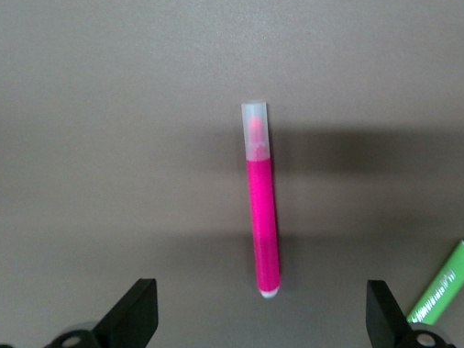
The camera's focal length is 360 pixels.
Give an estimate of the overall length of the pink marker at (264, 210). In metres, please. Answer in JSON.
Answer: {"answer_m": 0.133}
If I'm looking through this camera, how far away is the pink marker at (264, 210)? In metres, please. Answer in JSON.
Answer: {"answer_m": 0.229}
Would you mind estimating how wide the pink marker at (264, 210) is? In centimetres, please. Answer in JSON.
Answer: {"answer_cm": 1.7}
